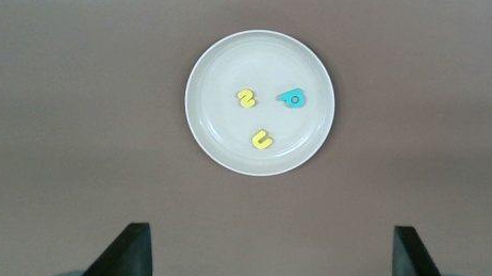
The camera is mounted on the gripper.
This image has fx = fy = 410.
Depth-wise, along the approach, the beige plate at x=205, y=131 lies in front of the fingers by 39.8 centimetres.
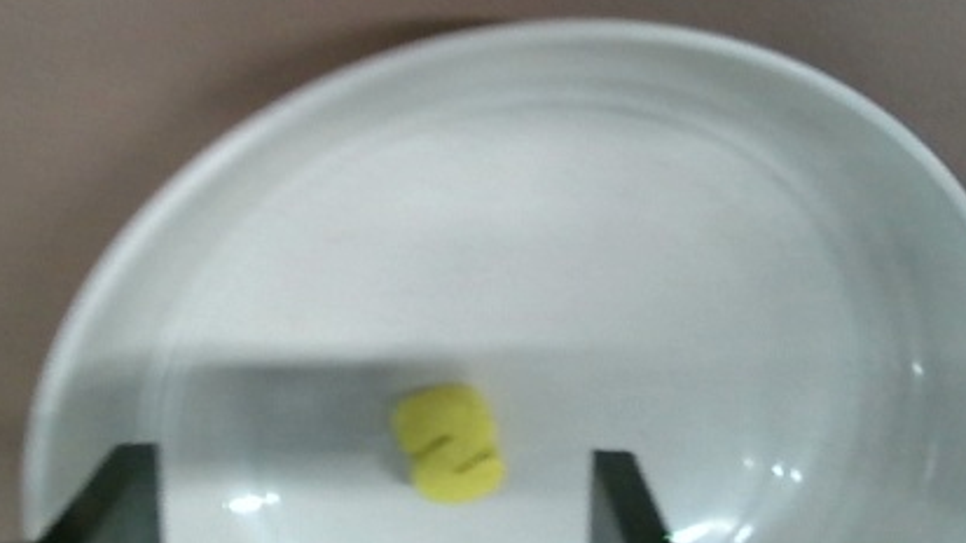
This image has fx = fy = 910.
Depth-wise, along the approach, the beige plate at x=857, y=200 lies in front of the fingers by 1.6 centimetres.
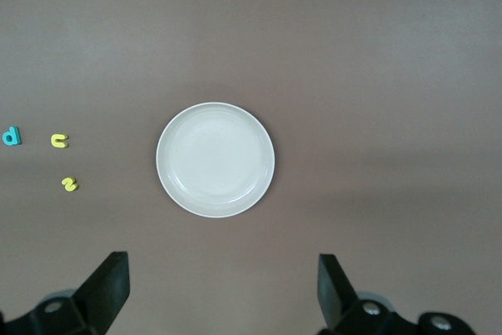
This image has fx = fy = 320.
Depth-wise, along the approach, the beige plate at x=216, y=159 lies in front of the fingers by 39.6 centimetres.
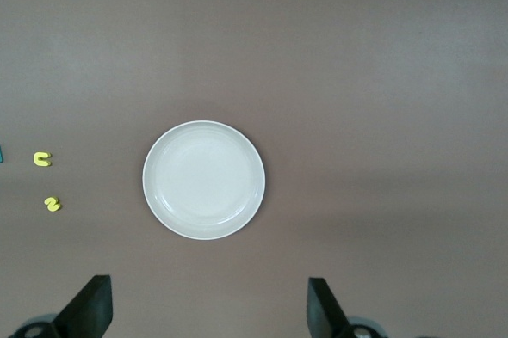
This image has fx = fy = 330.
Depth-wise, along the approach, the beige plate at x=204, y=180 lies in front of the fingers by 39.5 centimetres.
